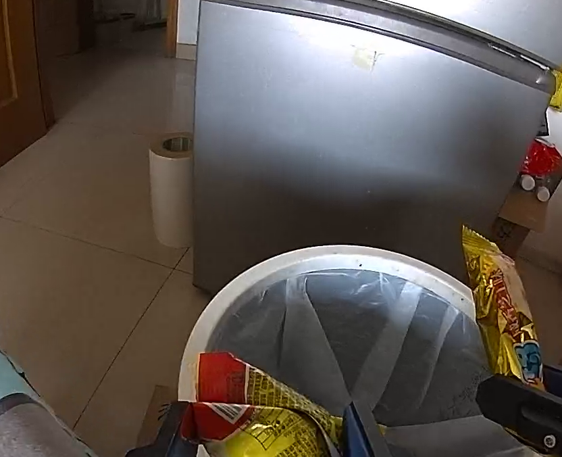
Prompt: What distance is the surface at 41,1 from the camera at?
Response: 2023 millimeters or so.

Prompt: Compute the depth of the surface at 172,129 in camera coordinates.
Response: Somewhere near 1494 millimeters.

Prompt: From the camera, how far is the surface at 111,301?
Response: I'd say 819 millimeters.

